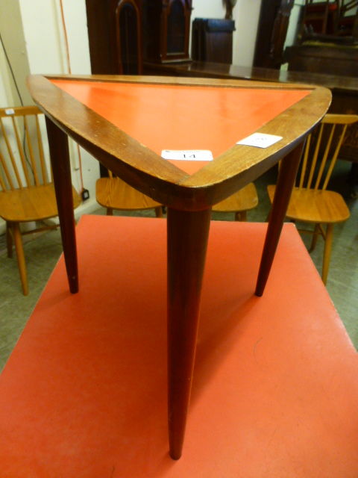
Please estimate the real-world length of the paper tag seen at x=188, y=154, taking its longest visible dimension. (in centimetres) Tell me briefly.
Estimated 6.6 cm.
